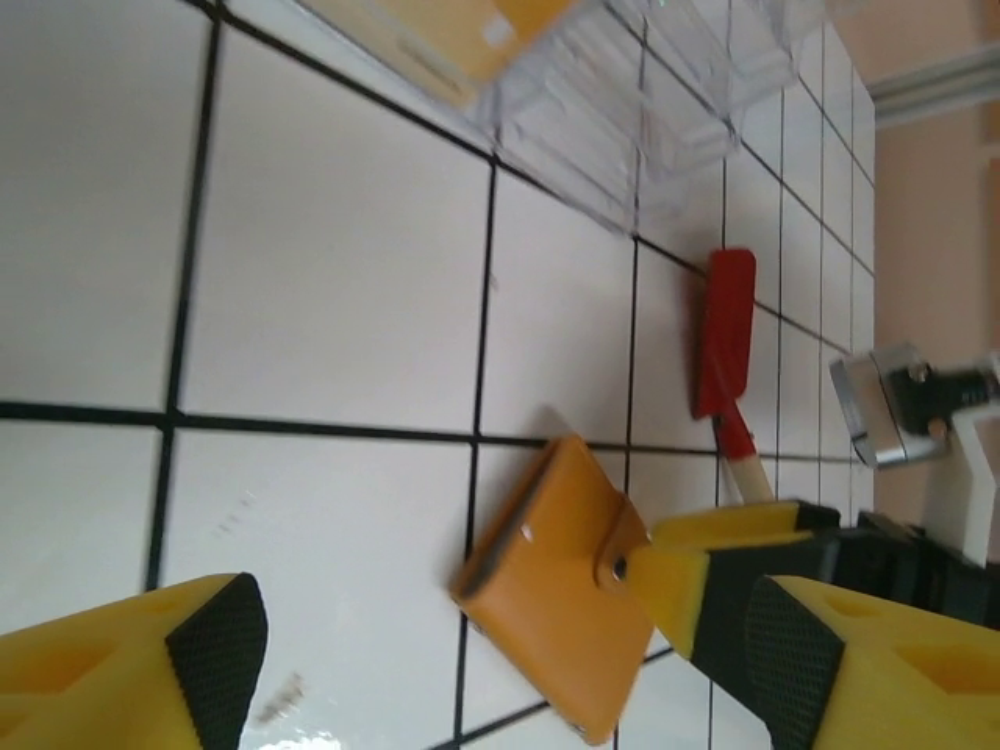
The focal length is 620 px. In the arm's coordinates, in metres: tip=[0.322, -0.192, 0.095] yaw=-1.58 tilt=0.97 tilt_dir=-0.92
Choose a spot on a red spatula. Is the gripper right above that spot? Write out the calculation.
Red spatula: at (727, 327)
Where the gripper would land: (238, 534)
Offset right in the picture ≈ 0.266 m
Offset up in the picture ≈ 0.078 m
Picture right, in the arm's axes = (cos(yaw), sin(yaw)) = (cos(-1.58), sin(-1.58)) = (-0.009, -1.000)
Picture up, in the arm's axes = (-sin(yaw), cos(yaw)) = (1.000, -0.009)
Move = offset right × picture right + offset up × picture up = 0.266 × (-0.009, -1.000) + 0.078 × (1.000, -0.009) = (0.076, -0.267) m
New position = tip + move = (0.322, -0.192) + (0.076, -0.267) = (0.398, -0.459) m
Distance to move = √(0.076² + (-0.267)²) = 0.278 m
Lined up (within 0.02 m)? 0.278 ≥ 0.02, so no
